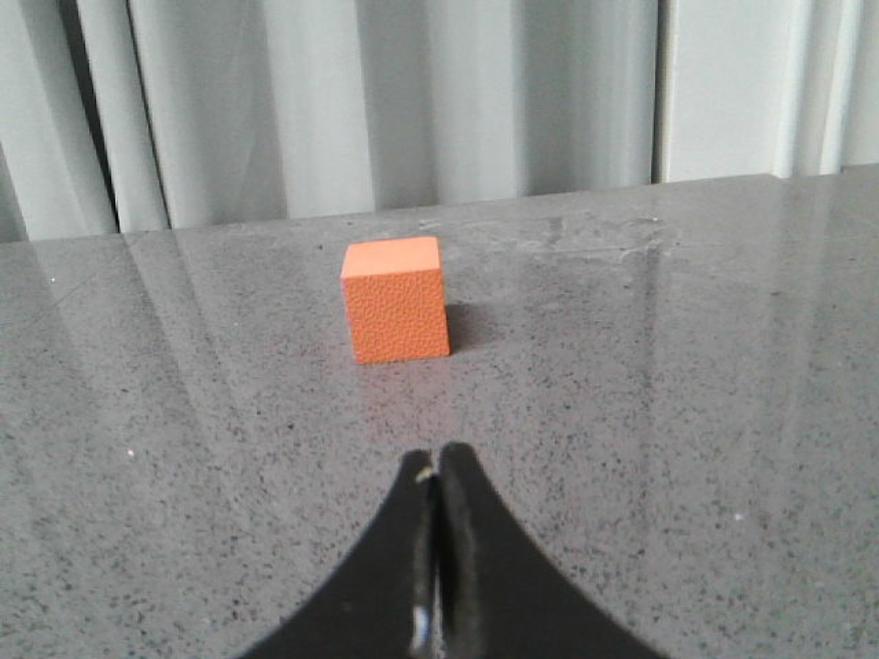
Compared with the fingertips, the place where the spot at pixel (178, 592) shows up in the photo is lower.
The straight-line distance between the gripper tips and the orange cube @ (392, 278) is 29 centimeters.
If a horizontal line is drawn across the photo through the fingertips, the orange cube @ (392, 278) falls above it.
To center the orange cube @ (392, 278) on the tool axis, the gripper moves 3 centimeters to the left and 5 centimeters down.
